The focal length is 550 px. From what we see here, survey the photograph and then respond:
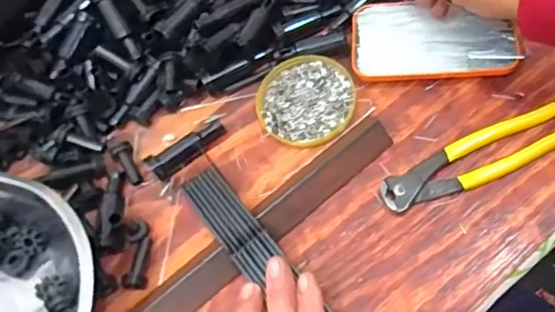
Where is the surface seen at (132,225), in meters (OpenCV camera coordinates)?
(-0.106, 0.053, 0.473)

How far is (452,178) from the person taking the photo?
423 millimetres

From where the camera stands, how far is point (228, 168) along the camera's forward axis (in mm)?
483

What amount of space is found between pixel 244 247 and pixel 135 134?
160 millimetres

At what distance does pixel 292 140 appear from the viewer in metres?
0.475

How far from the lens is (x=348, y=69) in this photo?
482 mm

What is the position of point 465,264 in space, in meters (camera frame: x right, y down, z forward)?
(0.143, 0.083, 0.398)

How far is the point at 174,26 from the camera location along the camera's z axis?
51.0 cm

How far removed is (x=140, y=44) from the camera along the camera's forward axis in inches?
20.70

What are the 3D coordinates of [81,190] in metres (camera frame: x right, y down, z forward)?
(-0.152, 0.027, 0.502)

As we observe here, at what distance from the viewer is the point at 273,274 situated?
407 millimetres

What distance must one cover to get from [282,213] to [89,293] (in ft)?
0.448

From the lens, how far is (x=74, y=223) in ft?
1.433

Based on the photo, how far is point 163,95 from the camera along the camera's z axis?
0.509 m

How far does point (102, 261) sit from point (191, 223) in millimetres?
68
